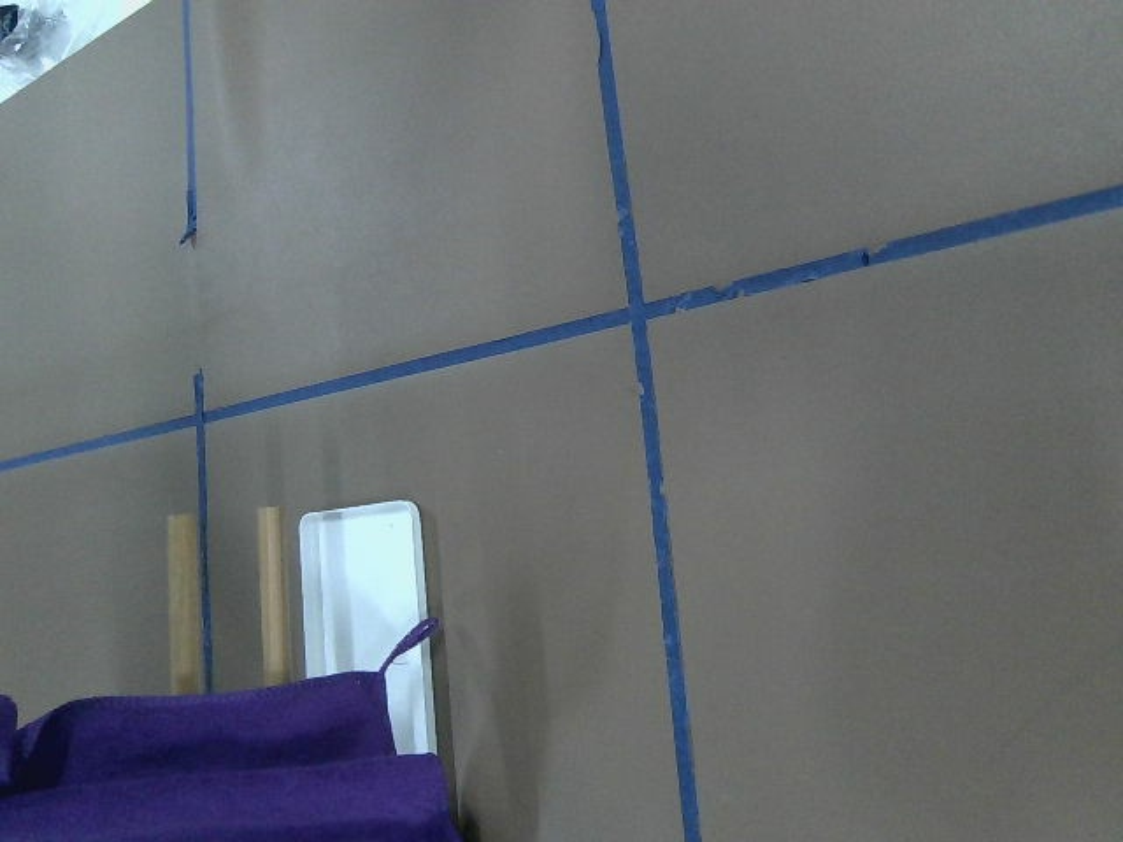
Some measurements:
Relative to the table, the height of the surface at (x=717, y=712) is 0.0cm.
